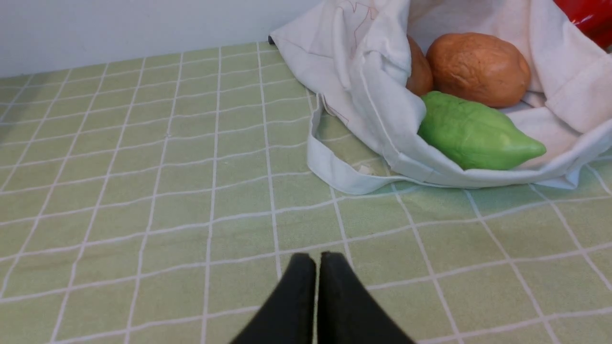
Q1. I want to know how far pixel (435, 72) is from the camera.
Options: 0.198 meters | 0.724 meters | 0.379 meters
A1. 0.379 meters

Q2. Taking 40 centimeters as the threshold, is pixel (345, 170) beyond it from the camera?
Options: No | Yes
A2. No

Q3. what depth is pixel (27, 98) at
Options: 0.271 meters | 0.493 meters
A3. 0.493 meters

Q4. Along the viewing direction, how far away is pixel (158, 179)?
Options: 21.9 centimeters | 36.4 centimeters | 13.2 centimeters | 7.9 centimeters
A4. 36.4 centimeters

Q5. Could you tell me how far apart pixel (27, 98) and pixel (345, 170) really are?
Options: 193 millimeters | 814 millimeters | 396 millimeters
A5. 396 millimeters

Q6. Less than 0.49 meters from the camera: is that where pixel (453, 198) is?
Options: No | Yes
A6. Yes

